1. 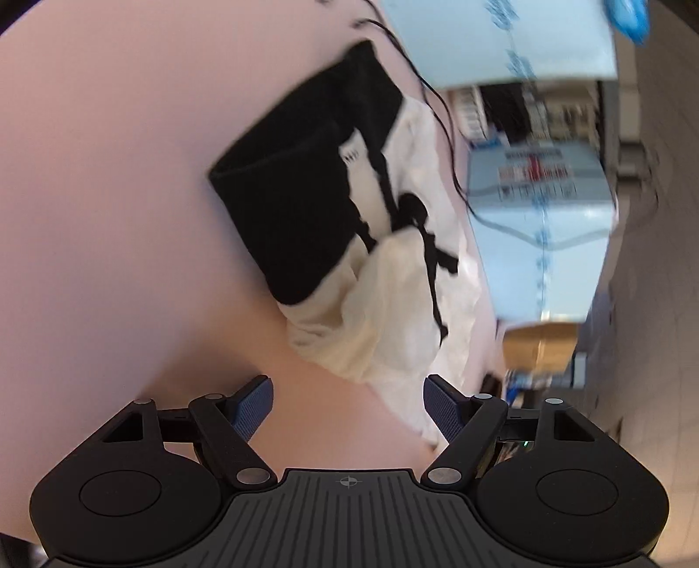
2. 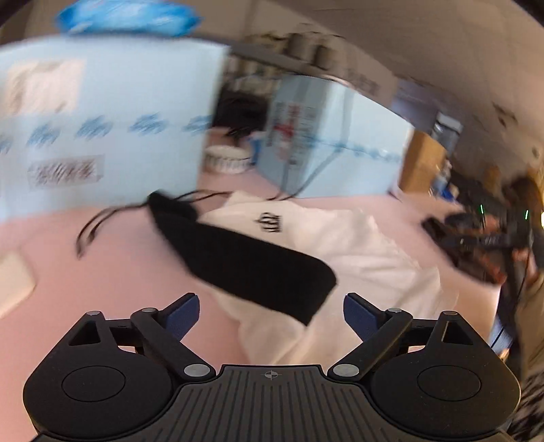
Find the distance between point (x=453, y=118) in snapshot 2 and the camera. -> About 420.8 cm.
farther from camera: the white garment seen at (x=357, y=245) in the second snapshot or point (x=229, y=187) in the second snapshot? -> Point (x=229, y=187) in the second snapshot.
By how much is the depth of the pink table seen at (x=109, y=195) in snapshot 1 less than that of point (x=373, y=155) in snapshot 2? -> 57.1 cm.
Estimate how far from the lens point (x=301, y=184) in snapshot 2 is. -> About 56.4 cm.
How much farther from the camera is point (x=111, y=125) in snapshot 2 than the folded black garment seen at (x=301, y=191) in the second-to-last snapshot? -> 13.4 cm.
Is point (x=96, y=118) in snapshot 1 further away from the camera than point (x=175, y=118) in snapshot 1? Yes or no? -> No.
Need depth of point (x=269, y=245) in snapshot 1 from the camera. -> About 15.0 cm.
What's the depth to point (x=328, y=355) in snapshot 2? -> About 22.8 cm.
